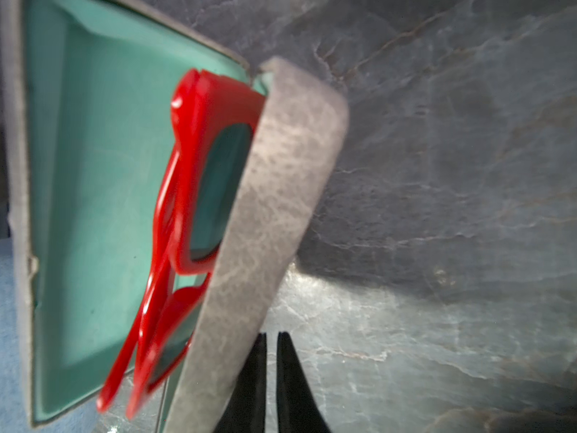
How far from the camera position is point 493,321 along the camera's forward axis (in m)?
0.107

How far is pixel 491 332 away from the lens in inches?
4.27

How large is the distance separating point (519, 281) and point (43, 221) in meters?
0.159

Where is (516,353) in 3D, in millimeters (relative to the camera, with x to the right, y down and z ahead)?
(92, 52, 109)

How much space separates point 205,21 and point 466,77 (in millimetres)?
101

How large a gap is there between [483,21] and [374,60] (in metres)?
0.032

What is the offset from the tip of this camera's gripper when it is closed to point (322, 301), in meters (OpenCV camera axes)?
(0.024, -0.009, 0.027)

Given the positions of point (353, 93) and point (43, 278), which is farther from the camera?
point (353, 93)

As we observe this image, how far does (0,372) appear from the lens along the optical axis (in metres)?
0.096

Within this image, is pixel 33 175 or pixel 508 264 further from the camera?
pixel 508 264

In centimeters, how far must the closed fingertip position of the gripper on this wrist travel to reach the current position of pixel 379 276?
5.6

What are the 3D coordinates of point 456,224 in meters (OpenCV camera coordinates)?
(0.064, 0.003, 0.100)

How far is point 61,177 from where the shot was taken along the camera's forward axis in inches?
2.37

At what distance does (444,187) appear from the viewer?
0.097 m

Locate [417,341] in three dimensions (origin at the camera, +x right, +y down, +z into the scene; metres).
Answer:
(0.058, 0.053, 0.117)

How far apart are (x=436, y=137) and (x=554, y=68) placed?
3.4 centimetres

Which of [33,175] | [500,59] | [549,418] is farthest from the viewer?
[549,418]

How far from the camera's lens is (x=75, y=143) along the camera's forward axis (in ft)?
0.200

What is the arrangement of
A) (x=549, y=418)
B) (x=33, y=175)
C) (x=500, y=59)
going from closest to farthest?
(x=33, y=175) < (x=500, y=59) < (x=549, y=418)

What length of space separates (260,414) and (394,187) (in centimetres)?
8.5

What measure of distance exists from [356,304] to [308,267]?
2.8 centimetres

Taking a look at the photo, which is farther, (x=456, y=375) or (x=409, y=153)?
(x=456, y=375)

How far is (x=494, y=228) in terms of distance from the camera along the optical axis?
9.7 cm

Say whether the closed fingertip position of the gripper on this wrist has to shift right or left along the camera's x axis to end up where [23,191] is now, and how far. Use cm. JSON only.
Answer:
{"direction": "left", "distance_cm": 5.8}

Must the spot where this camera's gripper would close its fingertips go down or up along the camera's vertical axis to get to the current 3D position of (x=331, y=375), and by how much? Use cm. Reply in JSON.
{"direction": "down", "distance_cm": 3.1}

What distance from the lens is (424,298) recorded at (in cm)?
11.1

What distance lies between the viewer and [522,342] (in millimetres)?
107
